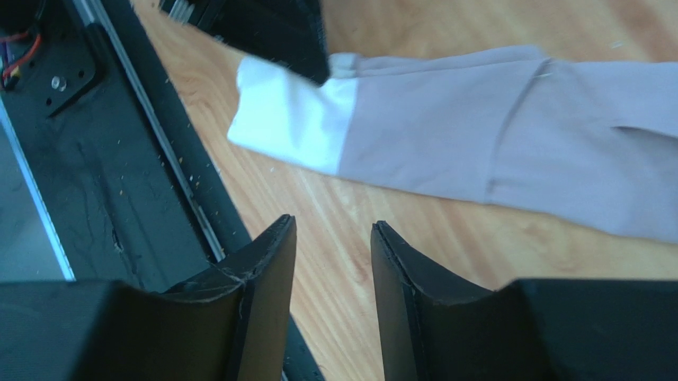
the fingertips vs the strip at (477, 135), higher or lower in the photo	lower
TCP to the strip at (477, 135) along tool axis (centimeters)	7
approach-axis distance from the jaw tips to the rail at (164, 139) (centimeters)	12
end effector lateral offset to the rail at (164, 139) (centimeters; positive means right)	-14
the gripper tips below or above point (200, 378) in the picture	above
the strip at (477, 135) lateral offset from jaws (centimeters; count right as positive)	+9
